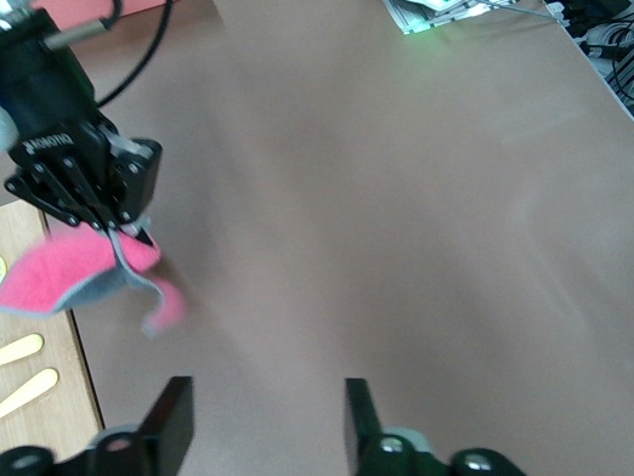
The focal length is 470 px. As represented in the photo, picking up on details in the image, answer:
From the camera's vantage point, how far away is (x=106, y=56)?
73.2 cm

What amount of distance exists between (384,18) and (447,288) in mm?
475

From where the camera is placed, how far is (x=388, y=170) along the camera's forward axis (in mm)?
694

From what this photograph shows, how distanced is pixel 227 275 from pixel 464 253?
32.4 centimetres

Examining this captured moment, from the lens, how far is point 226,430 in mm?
558

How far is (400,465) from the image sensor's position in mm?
109

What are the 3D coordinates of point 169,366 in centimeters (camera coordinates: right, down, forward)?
(-18.2, 15.8, 57.7)

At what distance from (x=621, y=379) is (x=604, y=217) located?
0.736 feet

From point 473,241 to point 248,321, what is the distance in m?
0.327

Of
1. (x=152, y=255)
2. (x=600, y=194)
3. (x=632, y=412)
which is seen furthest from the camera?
(x=600, y=194)

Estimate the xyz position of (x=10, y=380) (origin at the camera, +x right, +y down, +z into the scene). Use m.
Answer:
(-0.370, 0.172, 0.554)

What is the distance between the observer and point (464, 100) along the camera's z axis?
0.748 metres

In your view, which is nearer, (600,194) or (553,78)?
(600,194)

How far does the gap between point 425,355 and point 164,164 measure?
0.445 m

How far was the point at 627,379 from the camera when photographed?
61.2 centimetres

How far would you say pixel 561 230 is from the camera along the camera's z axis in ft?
2.229

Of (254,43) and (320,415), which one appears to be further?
(254,43)

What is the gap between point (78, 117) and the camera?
341mm

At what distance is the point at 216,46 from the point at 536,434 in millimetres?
716

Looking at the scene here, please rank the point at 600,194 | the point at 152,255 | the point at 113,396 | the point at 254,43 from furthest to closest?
the point at 254,43 → the point at 600,194 → the point at 113,396 → the point at 152,255

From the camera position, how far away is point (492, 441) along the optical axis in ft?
1.886

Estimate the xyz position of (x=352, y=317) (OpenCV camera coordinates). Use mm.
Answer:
(45, 102, 615)
